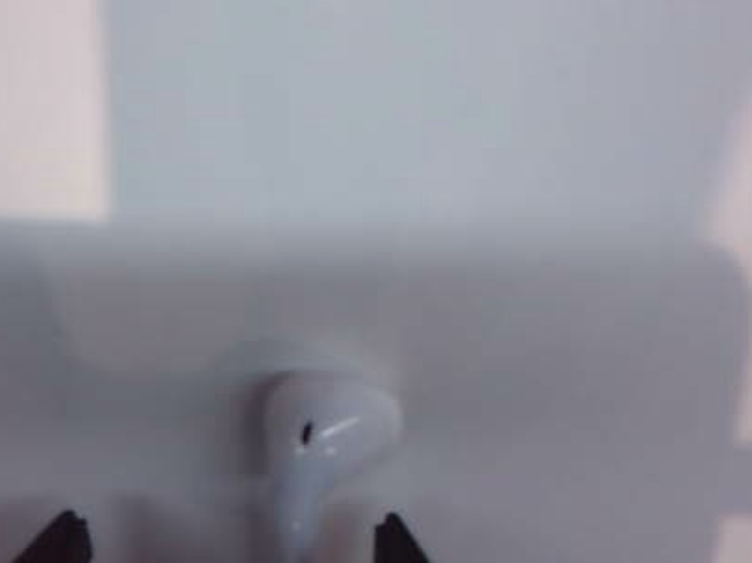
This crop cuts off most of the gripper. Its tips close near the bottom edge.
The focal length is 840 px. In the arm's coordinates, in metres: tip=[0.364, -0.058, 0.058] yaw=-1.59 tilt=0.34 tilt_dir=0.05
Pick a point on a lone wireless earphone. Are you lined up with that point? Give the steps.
Lone wireless earphone: pixel (306, 482)
Going straight down, the gripper lands at: (252, 473)
Offset right in the image: about 0.008 m
Offset up in the image: about 0.001 m
Image right, in the arm's axes = (cos(yaw), sin(yaw)) = (cos(-1.59), sin(-1.59)) = (-0.019, -1.000)
Image up, in the arm's axes = (-sin(yaw), cos(yaw)) = (1.000, -0.019)
Move = offset right * image right + offset up * image up = 0.008 * (-0.019, -1.000) + 0.001 * (1.000, -0.019) = (0.001, -0.008) m
Goal = tip + move = (0.364, -0.058) + (0.001, -0.008) = (0.365, -0.066) m
Length of the move = sqrt(0.001^2 + (-0.008)^2) = 0.008 m
Lined up (within 0.02 m)? 0.008 < 0.02, so yes
